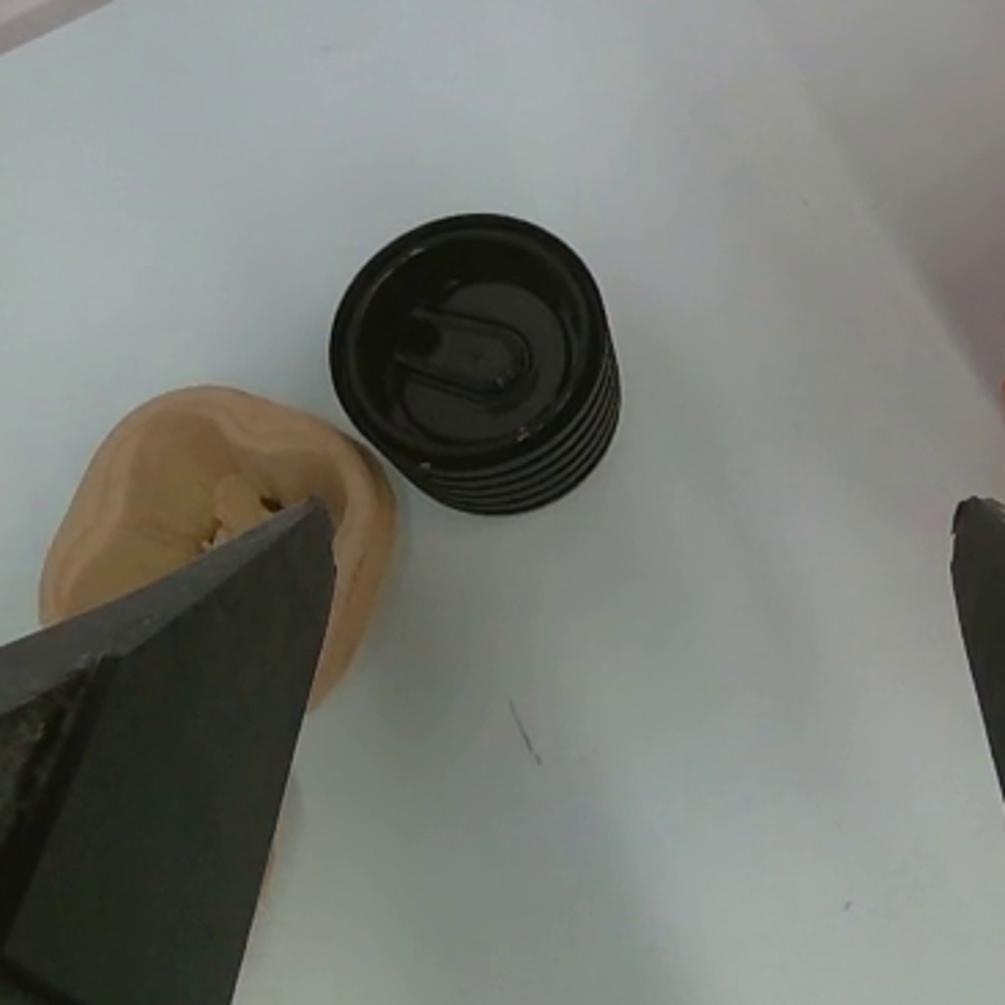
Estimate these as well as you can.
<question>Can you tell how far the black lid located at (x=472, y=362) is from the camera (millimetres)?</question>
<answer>359 mm.</answer>
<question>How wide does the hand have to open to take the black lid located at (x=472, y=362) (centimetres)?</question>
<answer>8.7 cm.</answer>
